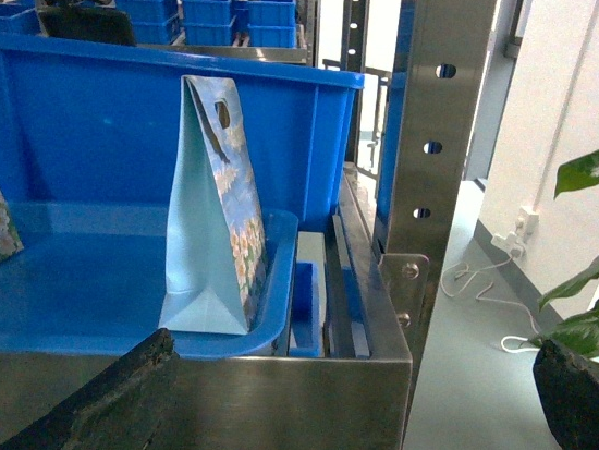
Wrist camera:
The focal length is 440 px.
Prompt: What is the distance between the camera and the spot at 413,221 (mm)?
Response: 322 millimeters

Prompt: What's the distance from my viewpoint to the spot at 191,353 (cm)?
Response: 23.0 centimeters

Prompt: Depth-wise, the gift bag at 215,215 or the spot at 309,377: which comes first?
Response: the spot at 309,377

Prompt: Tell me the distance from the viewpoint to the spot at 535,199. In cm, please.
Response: 156.9 centimeters

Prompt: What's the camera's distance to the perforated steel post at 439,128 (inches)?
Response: 11.5 inches

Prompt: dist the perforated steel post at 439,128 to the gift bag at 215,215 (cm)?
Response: 15.8 centimeters

